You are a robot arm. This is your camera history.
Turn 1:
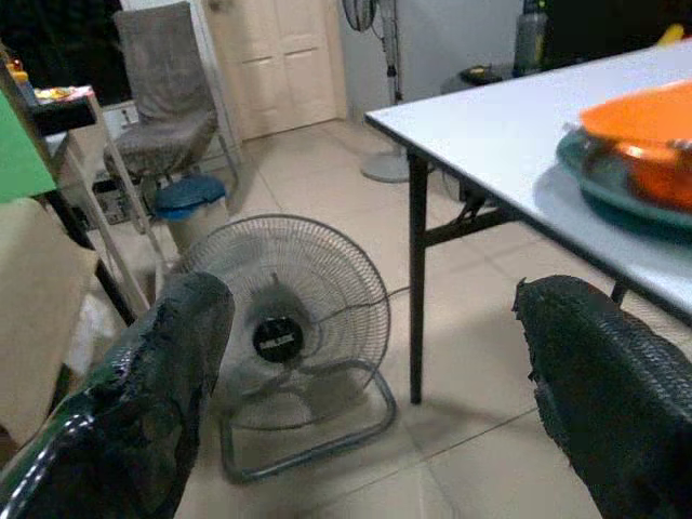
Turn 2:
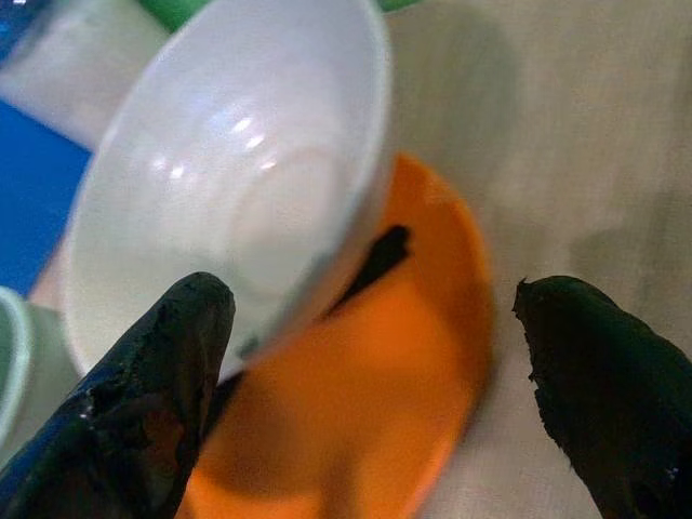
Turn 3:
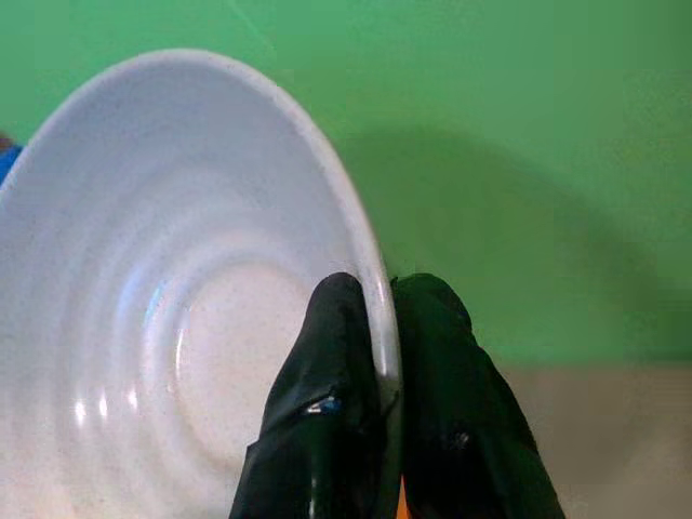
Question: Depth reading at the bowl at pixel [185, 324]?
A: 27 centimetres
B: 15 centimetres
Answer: B

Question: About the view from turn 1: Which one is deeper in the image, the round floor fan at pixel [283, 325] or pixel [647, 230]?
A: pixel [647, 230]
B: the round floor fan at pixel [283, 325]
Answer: B

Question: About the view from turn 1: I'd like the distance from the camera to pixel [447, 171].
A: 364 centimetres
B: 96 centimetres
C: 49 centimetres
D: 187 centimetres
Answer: C

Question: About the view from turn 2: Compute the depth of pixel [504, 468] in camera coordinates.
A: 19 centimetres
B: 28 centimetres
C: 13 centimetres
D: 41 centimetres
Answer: C

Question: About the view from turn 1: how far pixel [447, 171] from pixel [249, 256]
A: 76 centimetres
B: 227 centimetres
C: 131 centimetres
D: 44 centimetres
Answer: D

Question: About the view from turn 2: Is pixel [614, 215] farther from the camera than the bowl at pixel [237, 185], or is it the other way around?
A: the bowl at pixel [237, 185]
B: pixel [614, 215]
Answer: A

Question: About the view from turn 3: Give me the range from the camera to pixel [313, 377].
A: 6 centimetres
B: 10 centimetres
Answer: A

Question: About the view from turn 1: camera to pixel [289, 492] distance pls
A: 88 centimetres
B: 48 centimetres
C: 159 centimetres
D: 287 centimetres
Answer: A

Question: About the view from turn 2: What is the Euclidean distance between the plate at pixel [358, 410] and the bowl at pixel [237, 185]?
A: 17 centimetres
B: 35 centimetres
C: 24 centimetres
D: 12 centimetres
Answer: D

